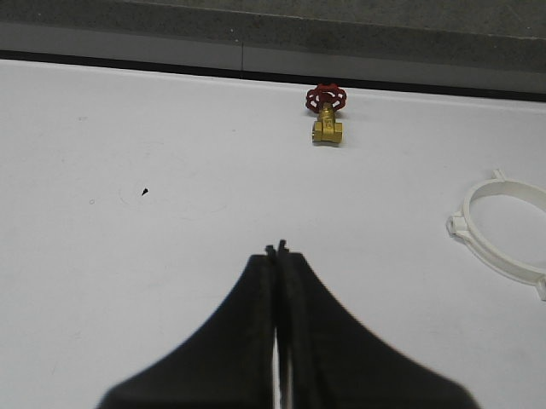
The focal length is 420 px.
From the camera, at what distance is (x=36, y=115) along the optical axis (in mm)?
508

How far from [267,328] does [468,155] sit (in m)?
0.499

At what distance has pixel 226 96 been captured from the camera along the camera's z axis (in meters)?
0.564

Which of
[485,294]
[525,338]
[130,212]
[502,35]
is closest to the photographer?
[525,338]

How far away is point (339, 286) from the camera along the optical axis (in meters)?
0.377

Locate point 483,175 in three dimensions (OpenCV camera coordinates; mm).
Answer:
(245, -12, 493)

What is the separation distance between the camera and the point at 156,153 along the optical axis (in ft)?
1.570

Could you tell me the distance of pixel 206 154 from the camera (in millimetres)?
484

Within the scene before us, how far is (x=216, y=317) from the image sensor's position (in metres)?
0.086

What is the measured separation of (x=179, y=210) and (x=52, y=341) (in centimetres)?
15.6

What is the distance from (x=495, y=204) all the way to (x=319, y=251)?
0.212 metres

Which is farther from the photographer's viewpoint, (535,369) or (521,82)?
(521,82)

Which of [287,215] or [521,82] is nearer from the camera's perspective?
[287,215]

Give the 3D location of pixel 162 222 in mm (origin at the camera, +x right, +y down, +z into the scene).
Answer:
(-109, 37, 412)

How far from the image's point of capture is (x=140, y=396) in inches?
2.24

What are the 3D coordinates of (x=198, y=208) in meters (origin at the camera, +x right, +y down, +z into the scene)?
(-0.077, 0.023, 0.429)

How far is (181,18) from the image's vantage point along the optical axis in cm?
53.4

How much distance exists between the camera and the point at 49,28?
0.555 meters

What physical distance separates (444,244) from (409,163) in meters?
0.119

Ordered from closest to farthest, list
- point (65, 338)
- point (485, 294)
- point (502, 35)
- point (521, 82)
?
1. point (65, 338)
2. point (485, 294)
3. point (502, 35)
4. point (521, 82)

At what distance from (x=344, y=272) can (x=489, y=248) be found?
0.456ft

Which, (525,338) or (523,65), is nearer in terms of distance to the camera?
(525,338)

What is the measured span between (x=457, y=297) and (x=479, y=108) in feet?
1.041
